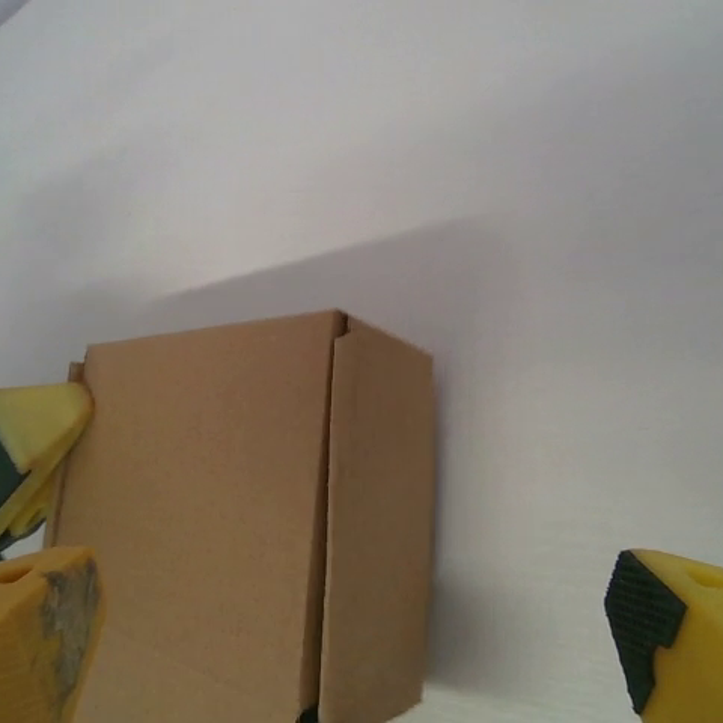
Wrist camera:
Input: Estimate the distance from the camera to the paper box near (214, 514). Use inches.
Output: 6.5 in
Input: What lateral offset separates the paper box near (214, 514) from the gripper's fingertips? Use inches.
Output: 1.6 in to the left
